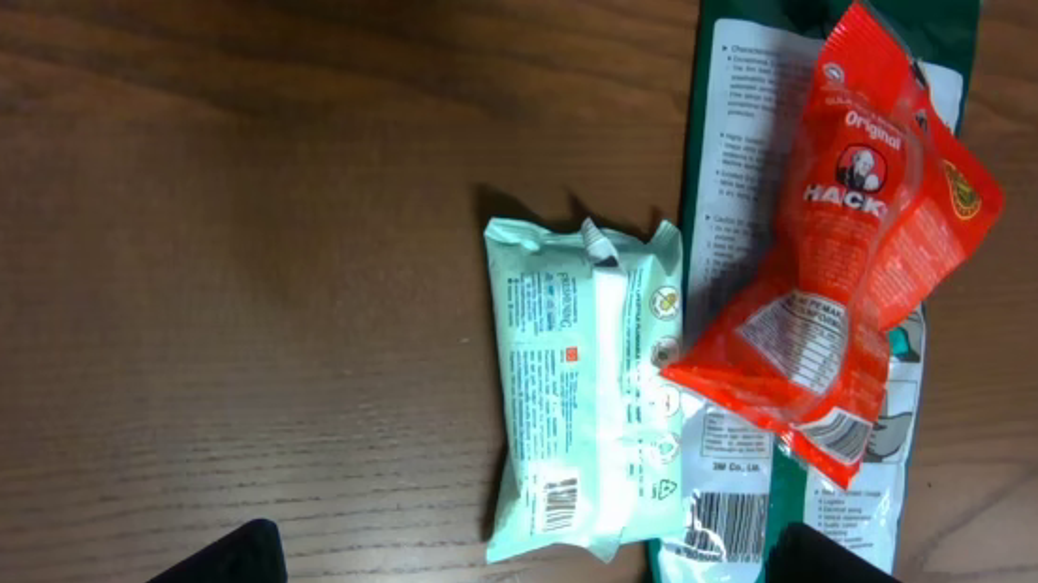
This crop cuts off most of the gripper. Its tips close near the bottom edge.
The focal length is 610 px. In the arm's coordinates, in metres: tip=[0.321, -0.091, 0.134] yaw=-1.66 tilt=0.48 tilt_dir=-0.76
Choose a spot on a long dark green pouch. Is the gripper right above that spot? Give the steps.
Long dark green pouch: pixel (753, 491)
Where the gripper would land: (402, 395)
Error right in the image ≈ 0.148 m
Error up in the image ≈ -0.046 m
Image right, in the arm's axes = (cos(yaw), sin(yaw)) = (cos(-1.66), sin(-1.66)) = (-0.089, -0.996)
Image up, in the arm's axes = (-sin(yaw), cos(yaw)) = (0.996, -0.089)
Move = error right × image right + error up × image up = 0.148 × (-0.089, -0.996) + (-0.046) × (0.996, -0.089) = (-0.059, -0.143) m
New position = tip + move = (0.321, -0.091) + (-0.059, -0.143) = (0.262, -0.234) m
Length of the move = √((-0.059)² + (-0.143)²) = 0.155 m
Lined up (within 0.02 m)? 0.155 ≥ 0.02, so no
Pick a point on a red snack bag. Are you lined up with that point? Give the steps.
Red snack bag: pixel (890, 198)
Where the gripper would land: (402, 395)
Error right in the image ≈ 0.161 m
Error up in the image ≈ 0.074 m
Image right, in the arm's axes = (cos(yaw), sin(yaw)) = (cos(-1.66), sin(-1.66)) = (-0.089, -0.996)
Image up, in the arm's axes = (-sin(yaw), cos(yaw)) = (0.996, -0.089)
Move = error right × image right + error up × image up = 0.161 × (-0.089, -0.996) + 0.074 × (0.996, -0.089) = (0.059, -0.167) m
New position = tip + move = (0.321, -0.091) + (0.059, -0.167) = (0.380, -0.258) m
Length of the move = √(0.059² + (-0.167)²) = 0.177 m
Lined up (within 0.02 m)? 0.177 ≥ 0.02, so no
